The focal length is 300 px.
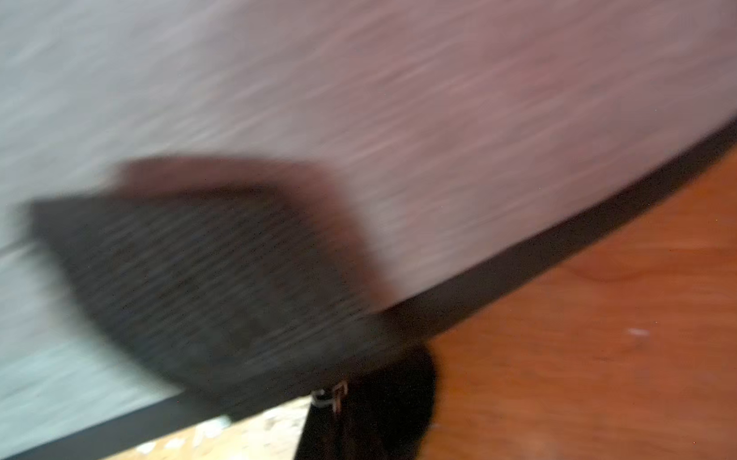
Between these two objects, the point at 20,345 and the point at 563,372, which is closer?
the point at 20,345

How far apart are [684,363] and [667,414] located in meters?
0.014

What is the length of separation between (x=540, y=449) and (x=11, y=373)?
143 millimetres

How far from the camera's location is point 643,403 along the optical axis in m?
0.093

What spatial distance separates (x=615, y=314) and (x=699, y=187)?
0.040 meters

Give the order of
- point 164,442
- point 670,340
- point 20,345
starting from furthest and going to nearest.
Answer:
1. point 164,442
2. point 670,340
3. point 20,345

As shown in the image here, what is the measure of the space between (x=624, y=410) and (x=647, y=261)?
0.040m

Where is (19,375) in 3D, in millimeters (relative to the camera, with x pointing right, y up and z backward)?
(-84, -33, -66)

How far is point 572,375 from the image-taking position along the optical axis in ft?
0.314

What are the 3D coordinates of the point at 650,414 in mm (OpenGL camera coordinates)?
(78, -48, -93)

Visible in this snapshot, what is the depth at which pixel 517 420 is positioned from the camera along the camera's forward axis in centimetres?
9.8

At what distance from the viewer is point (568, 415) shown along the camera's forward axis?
3.77 inches

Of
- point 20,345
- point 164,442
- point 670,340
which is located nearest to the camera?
point 20,345

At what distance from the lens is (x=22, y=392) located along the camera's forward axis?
6.7 centimetres

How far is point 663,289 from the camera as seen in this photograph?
93mm

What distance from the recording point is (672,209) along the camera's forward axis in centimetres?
9.2

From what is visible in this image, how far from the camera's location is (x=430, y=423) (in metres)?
0.101

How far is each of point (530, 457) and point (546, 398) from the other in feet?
0.057

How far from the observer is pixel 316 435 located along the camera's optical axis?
7.0 centimetres

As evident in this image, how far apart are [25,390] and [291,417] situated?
74 mm

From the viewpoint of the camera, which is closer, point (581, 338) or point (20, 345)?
point (20, 345)

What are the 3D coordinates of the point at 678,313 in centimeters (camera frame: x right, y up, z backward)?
(8.6, -2.1, -9.2)

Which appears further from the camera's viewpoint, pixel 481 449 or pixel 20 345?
pixel 481 449
